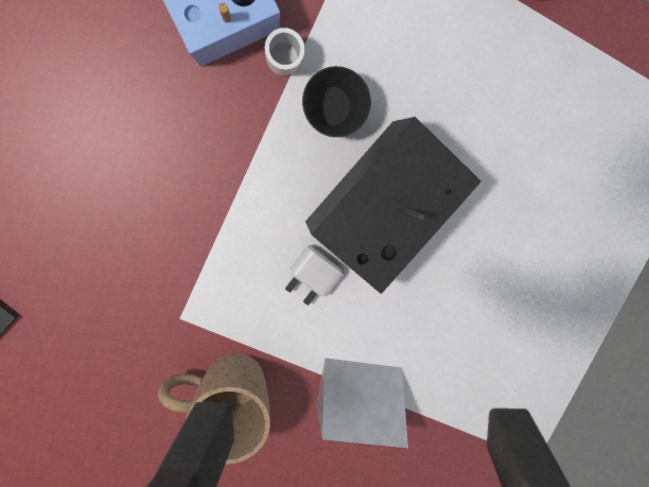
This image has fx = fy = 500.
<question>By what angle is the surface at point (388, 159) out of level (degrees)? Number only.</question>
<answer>1</answer>
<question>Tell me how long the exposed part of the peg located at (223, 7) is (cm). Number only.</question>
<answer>3</answer>
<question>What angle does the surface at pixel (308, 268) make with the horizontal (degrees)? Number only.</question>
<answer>2</answer>
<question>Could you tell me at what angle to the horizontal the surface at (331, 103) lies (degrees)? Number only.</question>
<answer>0</answer>
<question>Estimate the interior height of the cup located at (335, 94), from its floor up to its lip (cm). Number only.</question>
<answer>4</answer>
